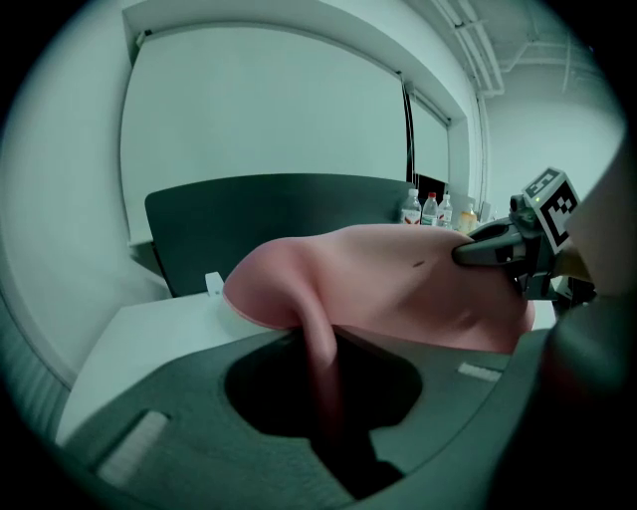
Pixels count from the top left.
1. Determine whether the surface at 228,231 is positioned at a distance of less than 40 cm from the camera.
yes
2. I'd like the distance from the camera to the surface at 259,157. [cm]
42 cm
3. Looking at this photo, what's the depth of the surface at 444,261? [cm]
18 cm
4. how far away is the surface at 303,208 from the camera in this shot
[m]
0.34 m
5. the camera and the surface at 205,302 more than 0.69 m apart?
no
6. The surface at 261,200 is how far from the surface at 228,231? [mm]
97 mm
